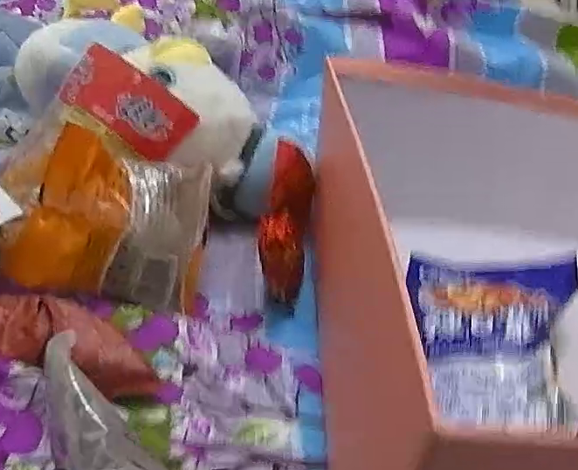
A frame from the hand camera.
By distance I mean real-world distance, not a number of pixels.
how far between the point at (181,57) and the point at (313,108)
Reply in plain English.

Straight line: 19.9 cm.

how far between the point at (366,384) and the point at (514,230)
Reply in plain English.

Straight line: 32.3 cm.

how far between the point at (128,290) and the point at (450,64)
Reply in plain English.

Straight line: 49.4 cm.

Along the viewing direction, how far away is the point at (514,230)? Reply in plain English.

Depth: 50.7 cm.

Compute the depth of the point at (366,384) in camera coordinates. Reply in plain English.

I'd say 23.1 cm.

Depth to the point at (450,64), please. Reply in plain English.

Its depth is about 70.0 cm.

